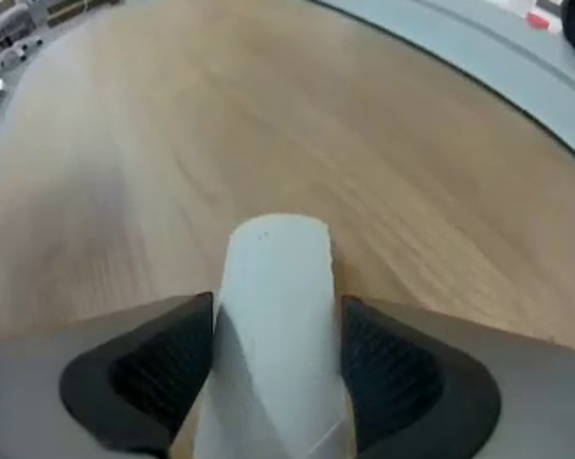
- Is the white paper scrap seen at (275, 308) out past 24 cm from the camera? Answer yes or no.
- No
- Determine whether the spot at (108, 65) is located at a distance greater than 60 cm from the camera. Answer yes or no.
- No
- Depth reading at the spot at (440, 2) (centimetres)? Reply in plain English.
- From the lens, the spot at (440, 2) is about 66.2 cm away.
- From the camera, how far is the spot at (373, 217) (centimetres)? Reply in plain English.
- Relative to the camera, the spot at (373, 217) sits at a depth of 16.0 cm.
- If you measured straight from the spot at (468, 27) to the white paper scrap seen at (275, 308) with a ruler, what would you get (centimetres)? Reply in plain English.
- Measured in 3D, the distance from the spot at (468, 27) to the white paper scrap seen at (275, 308) is 110.4 cm.
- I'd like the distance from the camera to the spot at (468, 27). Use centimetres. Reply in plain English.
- In this image, the depth of the spot at (468, 27) is roughly 65.0 cm.
